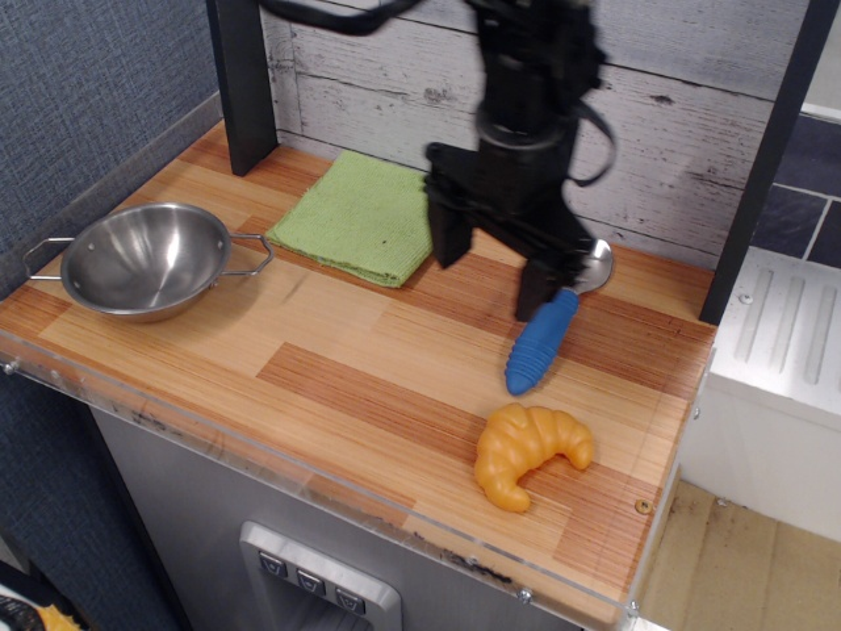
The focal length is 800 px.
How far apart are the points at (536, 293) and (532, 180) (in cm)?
5.7
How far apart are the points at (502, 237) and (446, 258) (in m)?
0.05
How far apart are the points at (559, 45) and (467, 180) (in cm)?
10.1
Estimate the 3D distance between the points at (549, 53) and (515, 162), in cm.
5.1
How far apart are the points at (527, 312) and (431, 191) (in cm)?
8.1
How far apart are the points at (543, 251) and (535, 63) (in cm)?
9.6
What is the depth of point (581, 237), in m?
0.38
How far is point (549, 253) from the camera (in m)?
0.39
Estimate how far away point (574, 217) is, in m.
0.39
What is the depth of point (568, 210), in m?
0.39
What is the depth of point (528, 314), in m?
0.42
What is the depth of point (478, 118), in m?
0.36
